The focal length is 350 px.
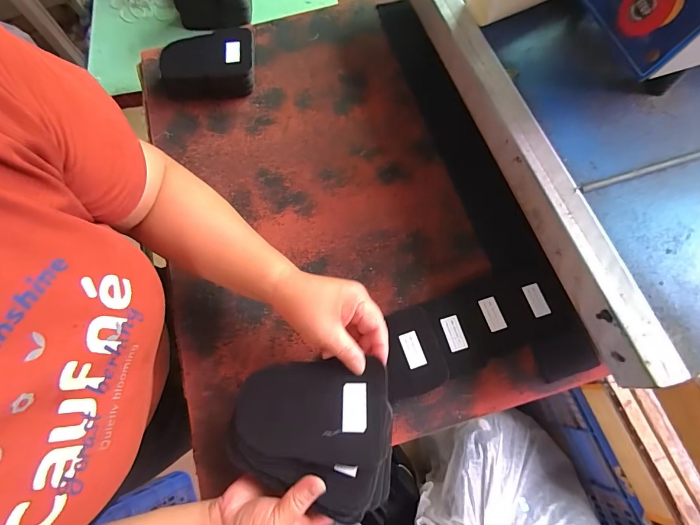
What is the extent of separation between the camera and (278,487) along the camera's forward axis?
327 millimetres

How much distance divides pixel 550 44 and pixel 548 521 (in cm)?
89.0

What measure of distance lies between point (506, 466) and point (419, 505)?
21.8 cm

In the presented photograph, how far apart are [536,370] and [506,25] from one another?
427 mm

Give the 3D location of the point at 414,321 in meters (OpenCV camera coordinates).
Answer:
(0.080, 0.074, 0.438)

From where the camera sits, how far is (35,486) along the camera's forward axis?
21.8 centimetres

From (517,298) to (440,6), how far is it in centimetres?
38.7

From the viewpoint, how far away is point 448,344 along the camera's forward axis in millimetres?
429

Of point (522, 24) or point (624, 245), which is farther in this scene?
point (522, 24)

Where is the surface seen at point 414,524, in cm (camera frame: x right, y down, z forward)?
(14.6, 59.9, 80.8)

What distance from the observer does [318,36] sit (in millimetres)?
609

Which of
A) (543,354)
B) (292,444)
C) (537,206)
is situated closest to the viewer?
(292,444)

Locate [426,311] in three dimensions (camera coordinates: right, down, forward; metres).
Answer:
(0.096, 0.062, 0.443)

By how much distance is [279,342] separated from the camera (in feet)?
1.475

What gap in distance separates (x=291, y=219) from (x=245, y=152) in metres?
0.138

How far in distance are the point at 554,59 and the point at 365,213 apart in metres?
0.296

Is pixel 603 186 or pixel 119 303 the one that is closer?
pixel 119 303

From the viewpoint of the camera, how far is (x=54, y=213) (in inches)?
8.68

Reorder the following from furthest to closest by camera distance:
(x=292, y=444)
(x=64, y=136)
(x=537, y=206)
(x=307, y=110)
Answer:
1. (x=307, y=110)
2. (x=537, y=206)
3. (x=292, y=444)
4. (x=64, y=136)

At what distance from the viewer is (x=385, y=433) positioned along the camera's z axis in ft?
1.074

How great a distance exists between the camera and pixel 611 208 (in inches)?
13.94

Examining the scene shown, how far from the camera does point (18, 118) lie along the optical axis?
0.197 m

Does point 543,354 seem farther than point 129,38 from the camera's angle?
No
